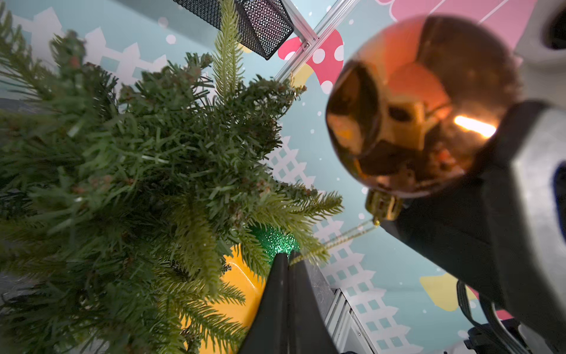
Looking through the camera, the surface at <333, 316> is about 63.8 cm away.
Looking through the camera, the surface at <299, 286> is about 7.1 cm away.
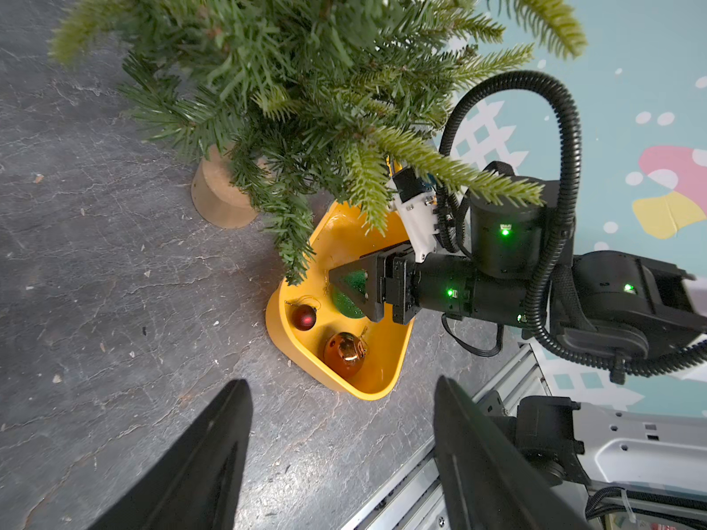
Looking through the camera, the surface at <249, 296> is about 33.2 cm away.
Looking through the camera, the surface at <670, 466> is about 25.9 cm away.
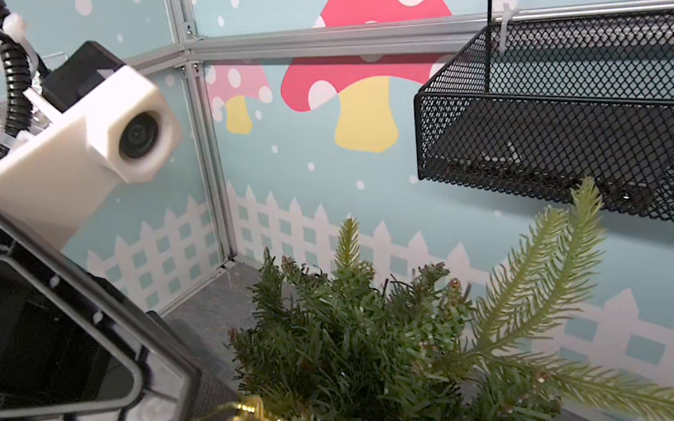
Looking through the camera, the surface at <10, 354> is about 12.0 cm away.
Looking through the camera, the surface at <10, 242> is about 12.0 cm away.
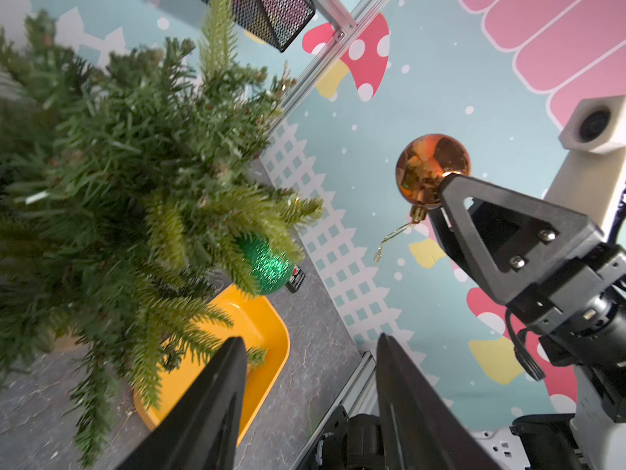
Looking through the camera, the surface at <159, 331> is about 20.9 cm away.
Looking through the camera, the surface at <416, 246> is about 68.5 cm away.
